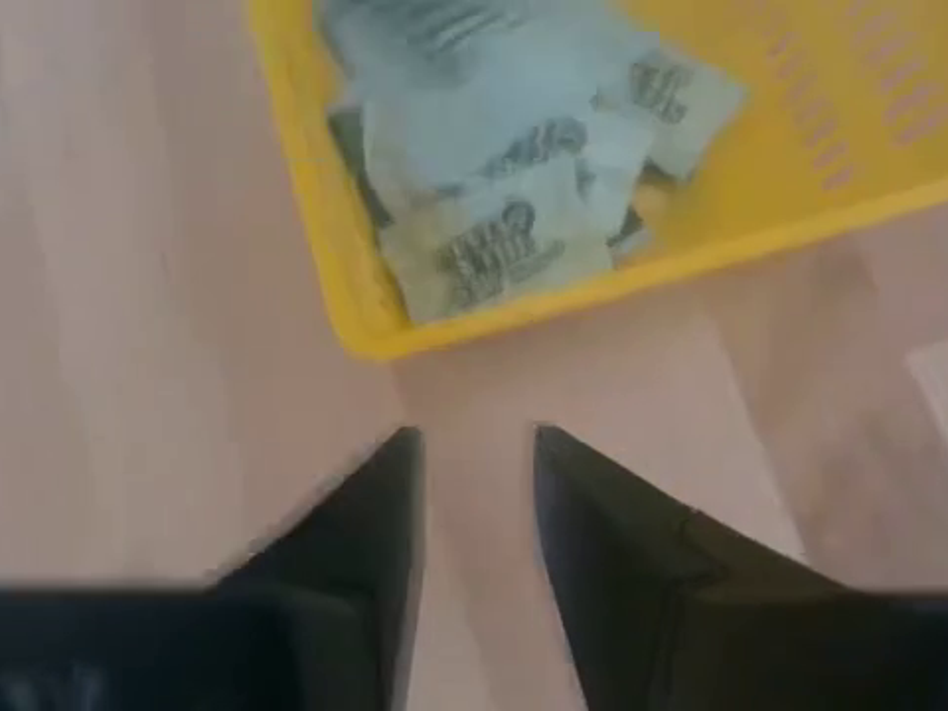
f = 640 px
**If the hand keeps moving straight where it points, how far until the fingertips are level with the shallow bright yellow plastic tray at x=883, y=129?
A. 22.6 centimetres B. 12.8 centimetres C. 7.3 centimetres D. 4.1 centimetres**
C

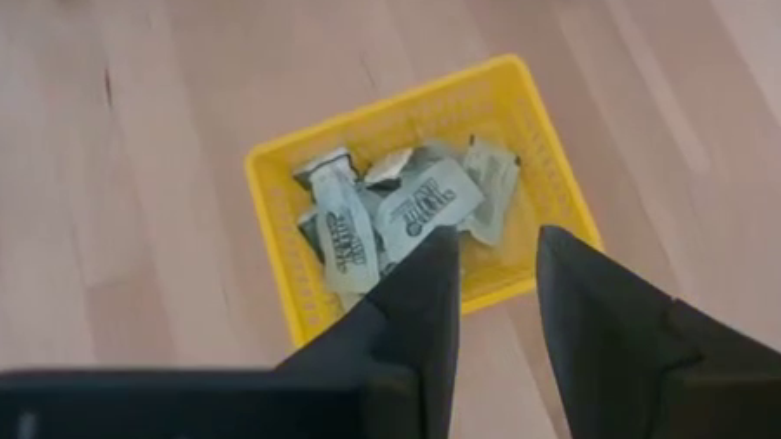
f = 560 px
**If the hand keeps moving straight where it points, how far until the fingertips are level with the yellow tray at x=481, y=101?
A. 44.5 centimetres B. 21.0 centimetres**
B

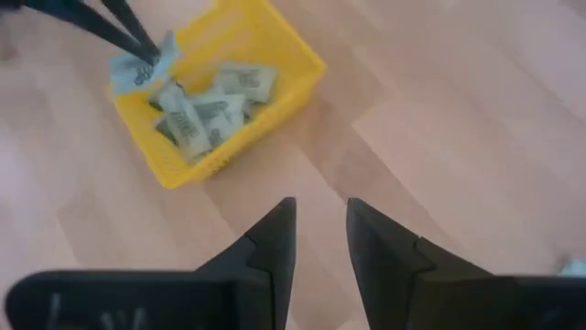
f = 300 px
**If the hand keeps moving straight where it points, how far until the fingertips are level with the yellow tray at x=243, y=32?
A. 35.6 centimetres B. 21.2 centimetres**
B

